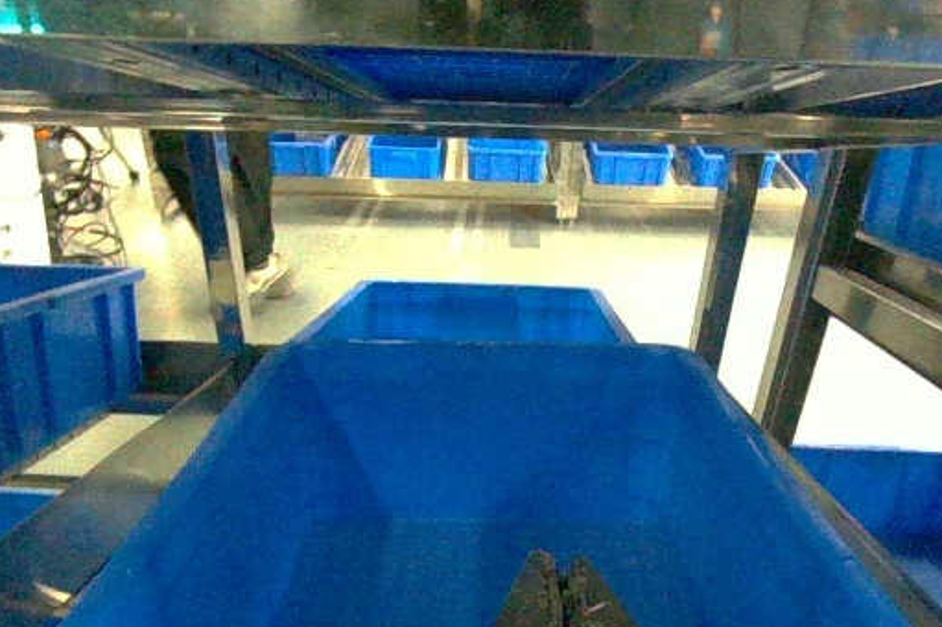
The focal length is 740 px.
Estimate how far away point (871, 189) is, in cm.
92.1
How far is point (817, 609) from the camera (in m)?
0.34
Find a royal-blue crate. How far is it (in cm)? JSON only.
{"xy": [63, 354], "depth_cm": 86.2}
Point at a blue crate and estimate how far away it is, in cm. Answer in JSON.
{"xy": [426, 312], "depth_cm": 101.4}
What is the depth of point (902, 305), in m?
0.77
